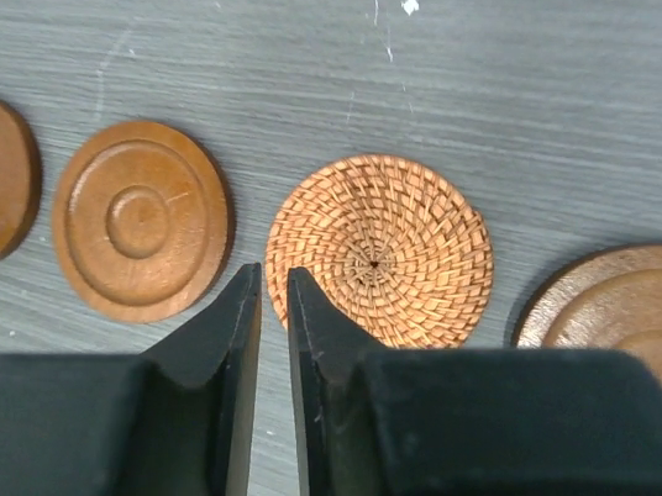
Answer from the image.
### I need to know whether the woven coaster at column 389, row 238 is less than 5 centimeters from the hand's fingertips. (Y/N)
N

